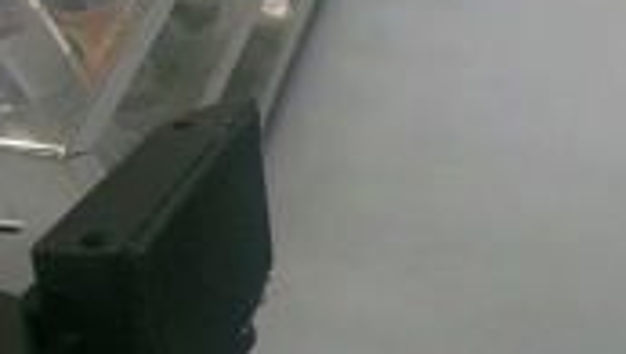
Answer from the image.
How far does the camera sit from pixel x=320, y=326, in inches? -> 7.6 inches
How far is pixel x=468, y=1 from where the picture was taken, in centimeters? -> 25.2 centimeters
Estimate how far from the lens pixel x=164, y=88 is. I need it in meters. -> 0.186 meters
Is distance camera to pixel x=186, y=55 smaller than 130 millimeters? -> no
